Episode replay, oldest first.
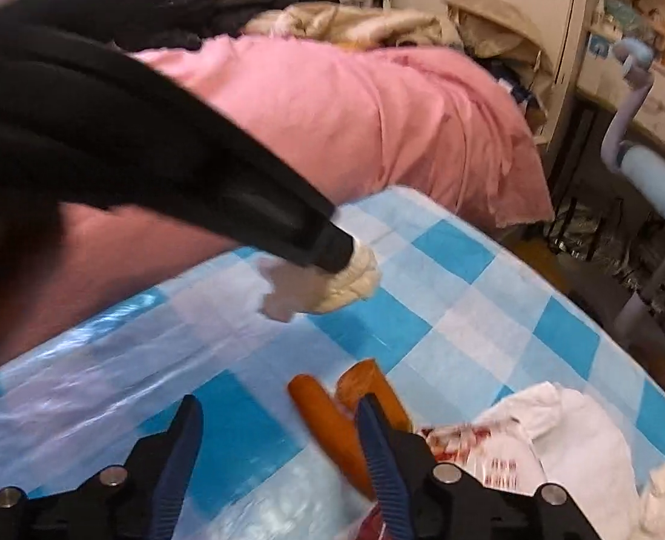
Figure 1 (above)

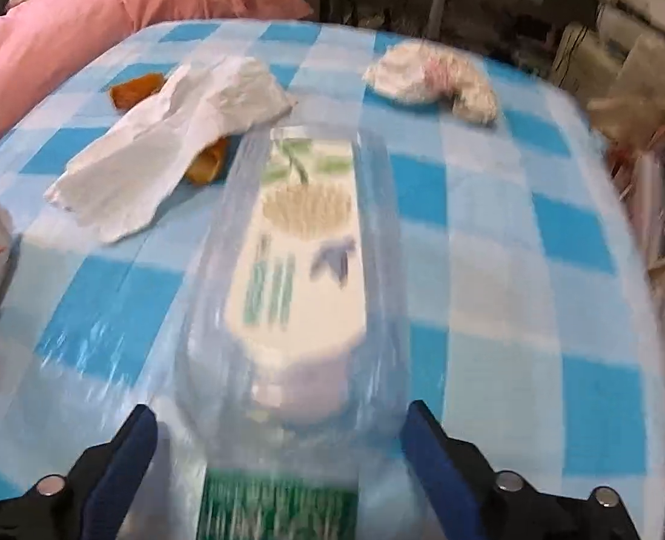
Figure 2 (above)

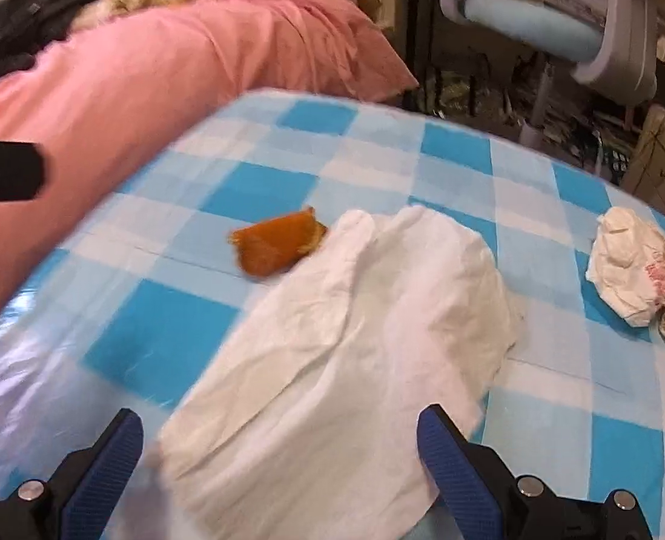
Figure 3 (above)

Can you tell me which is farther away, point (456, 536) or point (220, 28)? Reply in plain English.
Farther: point (220, 28)
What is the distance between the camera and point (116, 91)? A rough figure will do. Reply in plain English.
The camera is 0.25m from point (116, 91).
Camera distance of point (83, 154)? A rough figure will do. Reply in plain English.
0.21m, roughly.
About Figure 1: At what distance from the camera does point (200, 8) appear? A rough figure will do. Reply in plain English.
It's roughly 0.68m from the lens.
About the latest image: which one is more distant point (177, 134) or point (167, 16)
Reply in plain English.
Point (167, 16), it's more distant.
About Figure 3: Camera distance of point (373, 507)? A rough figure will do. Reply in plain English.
Estimated at 0.10m.
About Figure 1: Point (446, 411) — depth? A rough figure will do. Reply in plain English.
0.18m from the camera.
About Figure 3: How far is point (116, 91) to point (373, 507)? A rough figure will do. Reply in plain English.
Around 0.33m.
